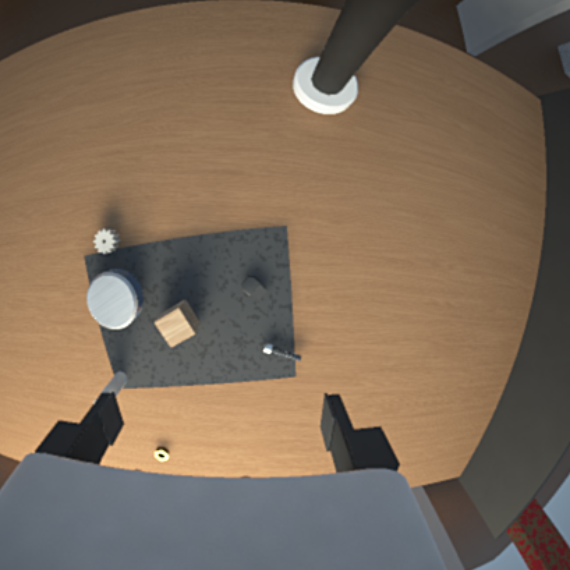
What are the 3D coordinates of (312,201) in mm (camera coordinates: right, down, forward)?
(40, -118, 399)

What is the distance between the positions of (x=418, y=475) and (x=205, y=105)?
865mm

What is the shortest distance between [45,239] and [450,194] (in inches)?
26.02

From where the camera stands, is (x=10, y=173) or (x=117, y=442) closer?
(x=10, y=173)

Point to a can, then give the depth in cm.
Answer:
(114,298), 35.9 cm

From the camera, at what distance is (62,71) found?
29.7cm

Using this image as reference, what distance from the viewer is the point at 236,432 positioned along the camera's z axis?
46.9 cm

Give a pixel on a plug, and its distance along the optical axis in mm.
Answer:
[254,287], 403 mm

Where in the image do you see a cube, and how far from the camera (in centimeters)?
(177,324), 36.9 centimeters

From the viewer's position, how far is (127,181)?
362mm

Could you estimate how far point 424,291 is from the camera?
0.447 meters

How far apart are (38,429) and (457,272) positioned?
0.918 meters

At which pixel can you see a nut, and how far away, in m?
(162,450), 0.449 m

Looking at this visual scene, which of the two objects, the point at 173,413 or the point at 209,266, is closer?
the point at 209,266

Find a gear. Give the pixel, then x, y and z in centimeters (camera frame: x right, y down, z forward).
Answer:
(106,240), at (-24.8, -7.1, 35.5)

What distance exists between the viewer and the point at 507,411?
0.495 meters

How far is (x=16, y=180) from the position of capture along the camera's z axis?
0.327m

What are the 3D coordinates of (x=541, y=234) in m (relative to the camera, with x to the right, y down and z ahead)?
(0.545, -0.130, 0.452)

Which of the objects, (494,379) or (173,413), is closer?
(173,413)

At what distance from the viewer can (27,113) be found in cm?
30.3

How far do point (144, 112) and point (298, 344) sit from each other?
0.425m

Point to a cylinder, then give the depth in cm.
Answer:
(116, 383), 38.5 cm

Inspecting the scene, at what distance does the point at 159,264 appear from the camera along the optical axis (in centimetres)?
39.1
